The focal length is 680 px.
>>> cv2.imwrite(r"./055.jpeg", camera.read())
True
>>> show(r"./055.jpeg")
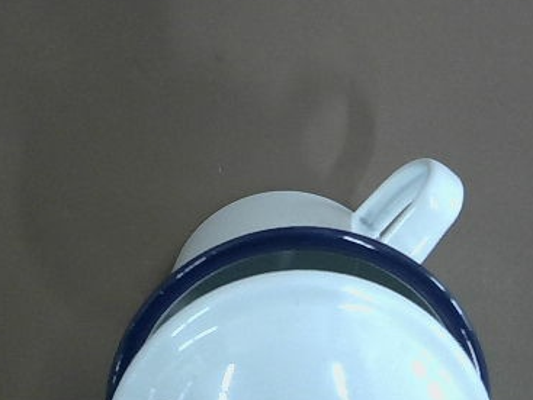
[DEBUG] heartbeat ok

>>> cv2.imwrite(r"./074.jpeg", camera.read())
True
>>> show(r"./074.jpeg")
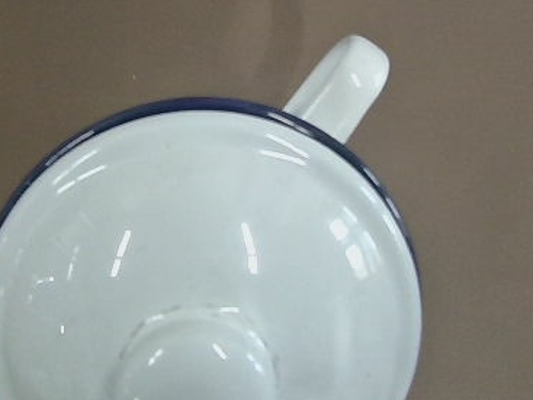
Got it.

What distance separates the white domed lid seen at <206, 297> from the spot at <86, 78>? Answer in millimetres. Approx. 128mm.
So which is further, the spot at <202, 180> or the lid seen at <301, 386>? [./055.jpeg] The spot at <202, 180>.
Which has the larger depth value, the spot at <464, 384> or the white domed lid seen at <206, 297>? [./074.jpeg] The spot at <464, 384>.
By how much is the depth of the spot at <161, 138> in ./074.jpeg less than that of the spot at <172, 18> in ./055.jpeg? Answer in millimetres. 118mm.
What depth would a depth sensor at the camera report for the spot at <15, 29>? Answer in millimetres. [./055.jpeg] Approx. 268mm.
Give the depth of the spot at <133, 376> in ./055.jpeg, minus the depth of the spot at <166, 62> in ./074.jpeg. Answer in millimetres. -83mm.
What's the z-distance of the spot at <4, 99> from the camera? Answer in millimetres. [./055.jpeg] Approx. 273mm.
